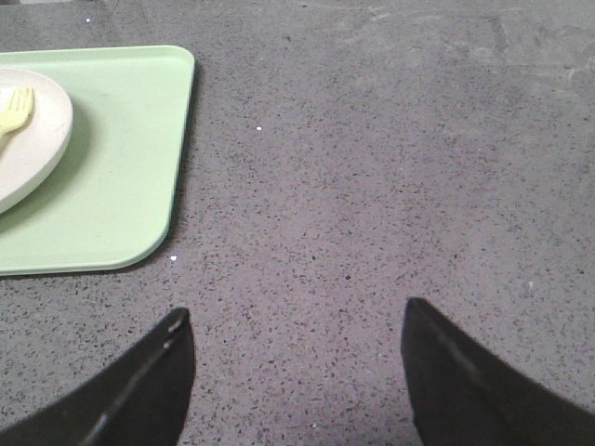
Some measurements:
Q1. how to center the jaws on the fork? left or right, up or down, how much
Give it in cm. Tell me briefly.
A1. Correction is 25.1 centimetres to the left and 1.0 centimetres up.

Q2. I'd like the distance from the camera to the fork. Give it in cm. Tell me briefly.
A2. Estimated at 40.6 centimetres.

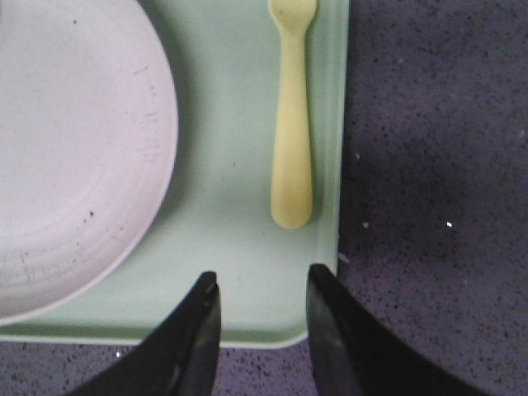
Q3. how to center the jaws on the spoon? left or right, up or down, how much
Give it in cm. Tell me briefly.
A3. Correction is 1.2 centimetres to the right and 8.0 centimetres up.

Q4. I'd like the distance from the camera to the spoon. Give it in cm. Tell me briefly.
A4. Estimated at 21.4 centimetres.

